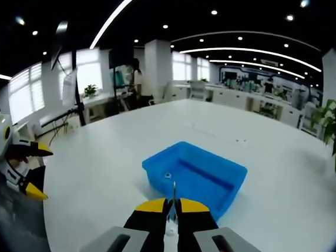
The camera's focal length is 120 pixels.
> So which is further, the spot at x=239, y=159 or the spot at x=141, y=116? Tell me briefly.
Farther: the spot at x=141, y=116
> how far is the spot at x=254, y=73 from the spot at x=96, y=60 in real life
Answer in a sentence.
I get 6.18 metres.
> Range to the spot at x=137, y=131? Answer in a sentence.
It's roughly 0.49 metres from the lens.
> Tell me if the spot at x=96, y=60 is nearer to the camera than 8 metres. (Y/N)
Y
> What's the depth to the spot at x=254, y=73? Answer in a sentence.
The camera is 4.08 metres from the spot at x=254, y=73.
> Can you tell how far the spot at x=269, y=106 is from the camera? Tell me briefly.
Depth: 2.89 metres.
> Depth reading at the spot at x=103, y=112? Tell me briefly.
2.75 metres.
